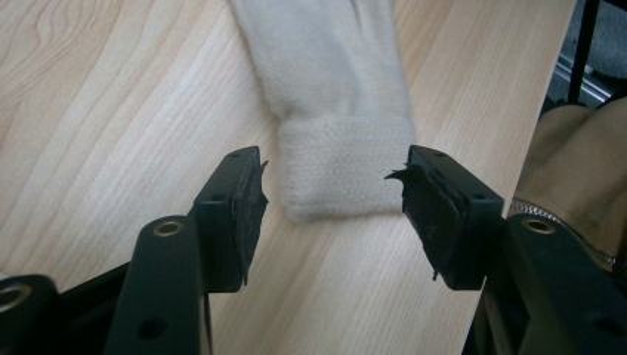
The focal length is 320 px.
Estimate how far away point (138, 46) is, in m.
0.182
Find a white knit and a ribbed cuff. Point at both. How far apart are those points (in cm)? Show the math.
White knit: pixel (360, 144), depth ≈ 16.7 cm
Ribbed cuff: pixel (342, 151), depth ≈ 16.4 cm
Offset across the image ≈ 1.0 cm
Depth offset = 16.7 − 16.4 = 0.3 cm
Distance = √(offset across the image² + depth offset²) = √(1.0² + 0.3²) = 1.0 cm
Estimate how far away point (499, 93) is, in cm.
21.3
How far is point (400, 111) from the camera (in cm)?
18.7
